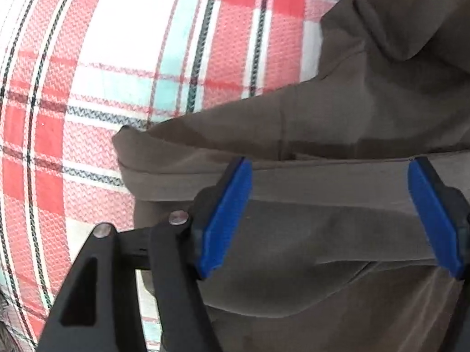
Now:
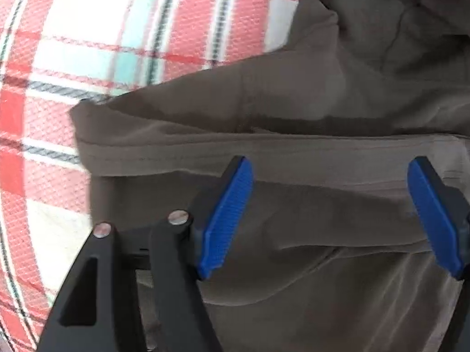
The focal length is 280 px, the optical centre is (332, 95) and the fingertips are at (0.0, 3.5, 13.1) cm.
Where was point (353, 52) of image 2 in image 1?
[383, 74]
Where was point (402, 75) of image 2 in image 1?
[433, 95]
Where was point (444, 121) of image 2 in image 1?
out of view
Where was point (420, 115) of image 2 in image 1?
[451, 134]
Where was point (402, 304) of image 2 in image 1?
[430, 315]
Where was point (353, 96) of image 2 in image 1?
[385, 118]
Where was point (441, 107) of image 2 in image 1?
out of view
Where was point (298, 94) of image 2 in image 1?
[333, 118]
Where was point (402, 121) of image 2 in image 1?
[433, 140]
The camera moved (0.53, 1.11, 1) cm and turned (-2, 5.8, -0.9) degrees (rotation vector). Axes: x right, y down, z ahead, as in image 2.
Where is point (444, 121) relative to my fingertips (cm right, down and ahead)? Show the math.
Match in image 1: out of view, so can't triangulate
Depth by eye ≈ 25.2 cm
Right of the camera ≈ 10.7 cm
Down from the camera ≈ 2.5 cm
Offset = (right, down, depth) − fingertips = (10.7, 2.5, 25.2) − (0.0, 3.5, 13.1) = (10.7, -1.0, 12.1) cm
Would closing now pinch that exact spot? no
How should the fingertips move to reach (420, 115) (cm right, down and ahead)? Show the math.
Match in image 1: (451, 134)
Lens distortion: small
With the camera's turn undone = (451, 134) rotated by (2, -5.8, 0.9) degrees = (418, 124)
Shift in y = 124 − 115 = 9 px, too small to triangulate
Depth by eye ≈ 24.3 cm
Right of the camera ≈ 7.9 cm
Down from the camera ≈ 1.8 cm
Offset = (right, down, depth) − fingertips = (7.9, 1.8, 24.3) − (0.0, 3.5, 13.1) = (7.9, -1.7, 11.2) cm
Would closing now pinch that exact spot? no
